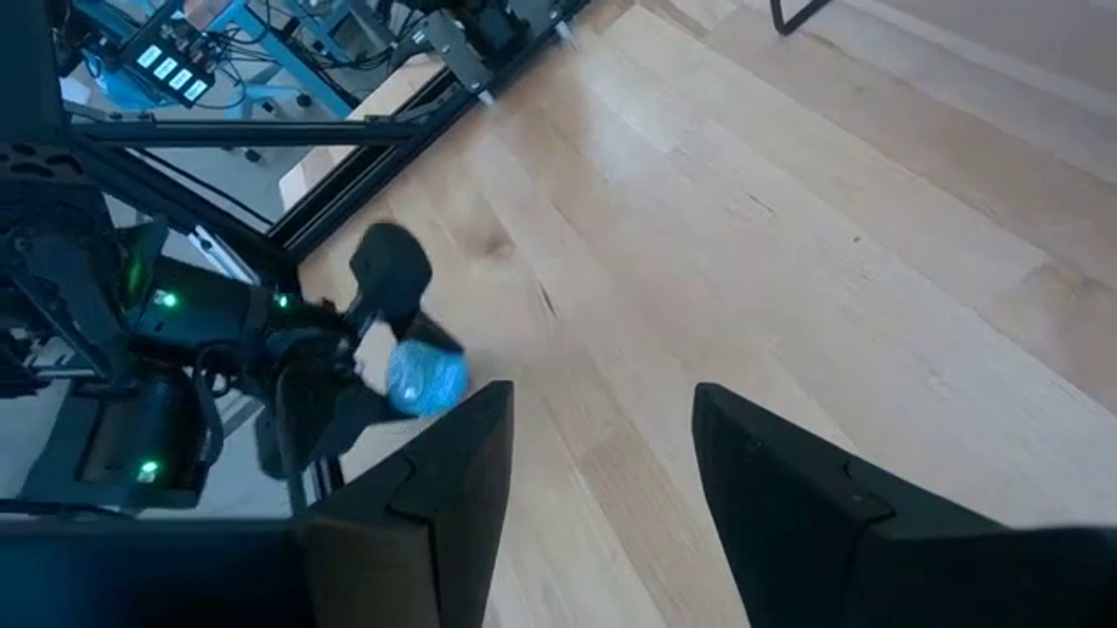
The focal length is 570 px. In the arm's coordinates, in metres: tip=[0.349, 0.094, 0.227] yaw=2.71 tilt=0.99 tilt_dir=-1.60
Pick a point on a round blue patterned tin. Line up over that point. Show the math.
Round blue patterned tin: at (424, 375)
Going straight down, the gripper lands at: (816, 544)
Offset right in the image ≈ -0.221 m
Offset up in the image ≈ 0.116 m
Image right, in the arm's axes = (cos(yaw), sin(yaw)) = (cos(2.71), sin(2.71)) = (-0.908, 0.418)
Image up, in the arm's axes = (-sin(yaw), cos(yaw)) = (-0.418, -0.908)
Move = offset right × image right + offset up × image up = -0.221 × (-0.908, 0.418) + 0.116 × (-0.418, -0.908) = (0.152, -0.198) m
New position = tip + move = (0.349, 0.094) + (0.152, -0.198) = (0.501, -0.104) m
Length of the move = √(0.152² + (-0.198)²) = 0.250 m
Already lined up (within 0.02 m)? 0.250 ≥ 0.02, so no
